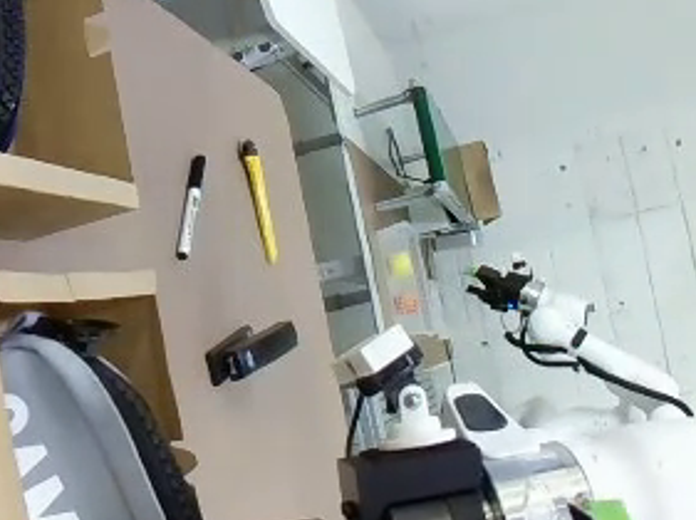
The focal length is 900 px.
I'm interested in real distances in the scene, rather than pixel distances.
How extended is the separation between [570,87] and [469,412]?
166.67 inches

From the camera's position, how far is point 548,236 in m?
4.500

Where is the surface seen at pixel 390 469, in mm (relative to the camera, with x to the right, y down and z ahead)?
(21, 100, 423)

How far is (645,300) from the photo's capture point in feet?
14.424

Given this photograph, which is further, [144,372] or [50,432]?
[144,372]

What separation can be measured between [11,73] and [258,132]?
2.311 ft

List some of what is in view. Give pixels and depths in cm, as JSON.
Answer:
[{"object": "yellow pen", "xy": [258, 194], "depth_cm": 105.1}, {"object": "black cap", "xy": [196, 169], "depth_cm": 87.5}]

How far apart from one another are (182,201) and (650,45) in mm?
4067

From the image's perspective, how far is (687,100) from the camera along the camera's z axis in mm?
4336

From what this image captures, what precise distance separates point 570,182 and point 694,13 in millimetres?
1119

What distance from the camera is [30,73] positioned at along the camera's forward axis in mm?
566

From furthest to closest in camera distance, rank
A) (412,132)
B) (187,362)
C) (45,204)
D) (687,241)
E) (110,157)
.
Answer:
(687,241), (412,132), (187,362), (110,157), (45,204)

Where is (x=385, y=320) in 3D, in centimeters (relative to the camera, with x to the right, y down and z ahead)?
(9.2, 14.8, 220.3)

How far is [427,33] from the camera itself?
4.601 m

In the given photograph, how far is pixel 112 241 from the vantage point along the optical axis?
0.685 m

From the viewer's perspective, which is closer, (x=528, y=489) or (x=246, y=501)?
(x=528, y=489)

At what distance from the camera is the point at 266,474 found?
0.901 metres

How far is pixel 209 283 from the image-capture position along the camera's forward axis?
33.94 inches
